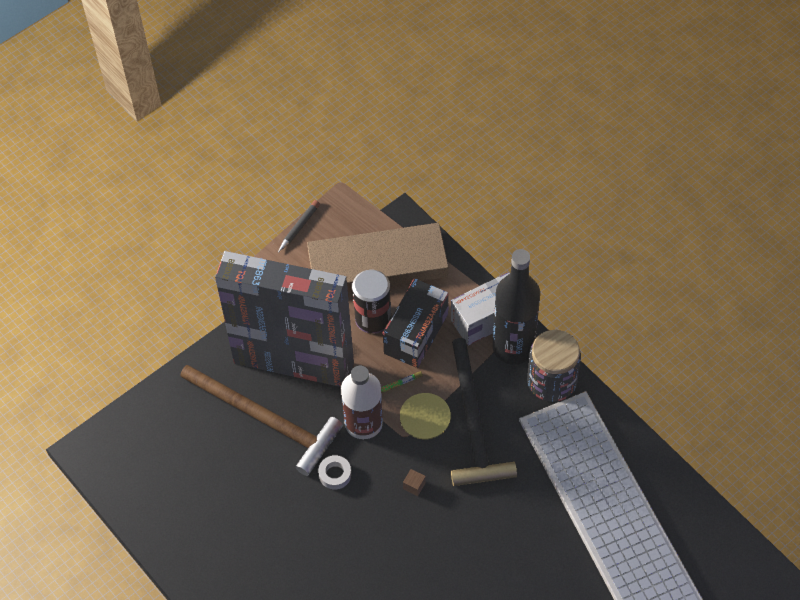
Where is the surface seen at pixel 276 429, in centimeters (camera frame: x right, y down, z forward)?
(-21.5, 22.6, 287.6)

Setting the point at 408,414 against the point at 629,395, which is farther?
the point at 629,395

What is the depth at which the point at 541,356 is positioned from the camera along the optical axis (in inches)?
111.31

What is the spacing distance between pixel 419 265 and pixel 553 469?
462 mm

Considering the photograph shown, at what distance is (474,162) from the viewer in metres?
4.217

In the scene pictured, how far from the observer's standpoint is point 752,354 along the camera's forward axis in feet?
12.851

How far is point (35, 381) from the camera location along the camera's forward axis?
154.15 inches

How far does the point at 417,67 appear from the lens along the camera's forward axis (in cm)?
437.8

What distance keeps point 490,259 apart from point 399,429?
4.080 feet

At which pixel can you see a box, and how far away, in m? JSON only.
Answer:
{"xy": [415, 323], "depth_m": 2.906}

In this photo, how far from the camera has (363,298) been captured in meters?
2.885

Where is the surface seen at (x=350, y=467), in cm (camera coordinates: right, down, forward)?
(-8.5, 28.7, 283.2)

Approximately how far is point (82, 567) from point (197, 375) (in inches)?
37.31

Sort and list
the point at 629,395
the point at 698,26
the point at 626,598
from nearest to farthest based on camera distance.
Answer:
1. the point at 626,598
2. the point at 629,395
3. the point at 698,26

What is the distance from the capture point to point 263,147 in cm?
425.3

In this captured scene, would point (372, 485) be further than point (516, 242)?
No

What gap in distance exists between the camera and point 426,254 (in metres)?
3.030

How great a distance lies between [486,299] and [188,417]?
56.7 centimetres
